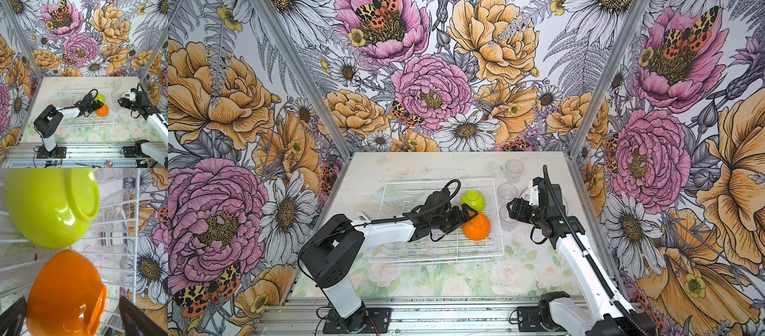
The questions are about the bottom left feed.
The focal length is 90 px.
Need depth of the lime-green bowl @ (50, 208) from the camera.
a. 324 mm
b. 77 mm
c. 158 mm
b.
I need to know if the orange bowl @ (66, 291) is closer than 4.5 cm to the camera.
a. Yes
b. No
b.
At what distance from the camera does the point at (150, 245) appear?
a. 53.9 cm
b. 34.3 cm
a.
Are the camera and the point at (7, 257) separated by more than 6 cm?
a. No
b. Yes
b.
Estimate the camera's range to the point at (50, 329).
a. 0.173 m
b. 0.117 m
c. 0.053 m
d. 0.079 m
d.
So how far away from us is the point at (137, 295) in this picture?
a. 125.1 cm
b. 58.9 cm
b.
